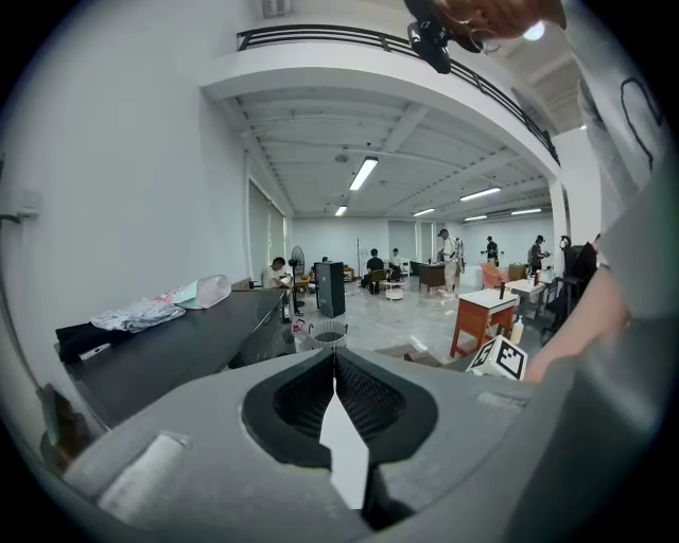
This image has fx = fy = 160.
lens-to-point at (210,189) distance ... 3.6 ft.
depth of the point at (434,309) ... 9.8 ft.
the point at (315,152) camera depth ... 7.3 ft.
the point at (220,208) compared to the point at (341,172), nearer ... The point at (220,208).
Euclidean distance the point at (434,309) to the point at (315,152) ... 12.2 ft.
camera-to-point at (427,212) distance ... 15.6 ft.
